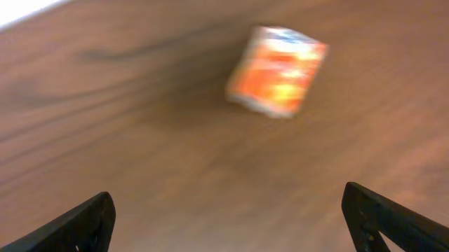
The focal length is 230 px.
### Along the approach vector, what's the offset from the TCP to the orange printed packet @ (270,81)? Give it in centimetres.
12.4 cm in the pointing direction.

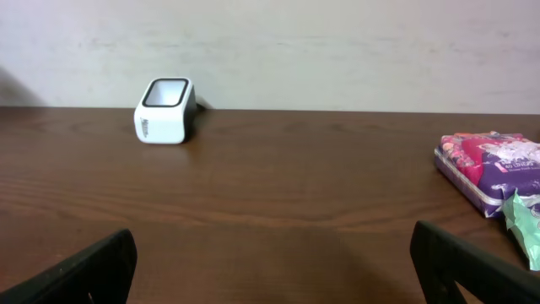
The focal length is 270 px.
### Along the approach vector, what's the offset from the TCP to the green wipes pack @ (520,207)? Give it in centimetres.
16.2 cm in the pointing direction.

